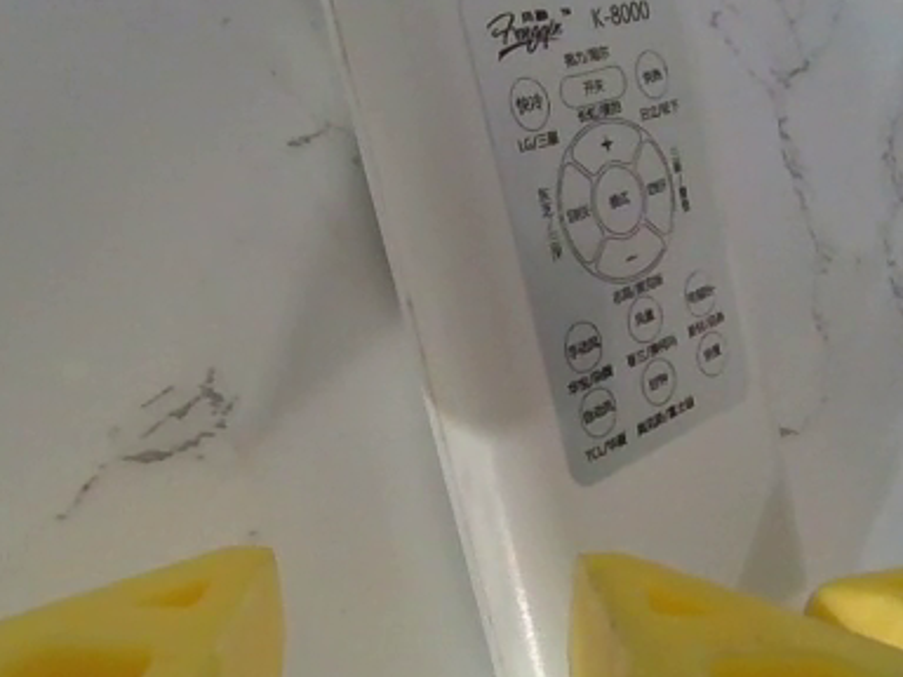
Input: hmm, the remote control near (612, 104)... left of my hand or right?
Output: Relative to the gripper, the remote control near (612, 104) is on the right.
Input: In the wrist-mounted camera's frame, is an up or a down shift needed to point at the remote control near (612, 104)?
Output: In the camera picture, the vertical way to aim at the remote control near (612, 104) is up.
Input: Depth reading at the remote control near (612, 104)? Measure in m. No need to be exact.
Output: The photo places the remote control near (612, 104) at a depth of 0.11 m.
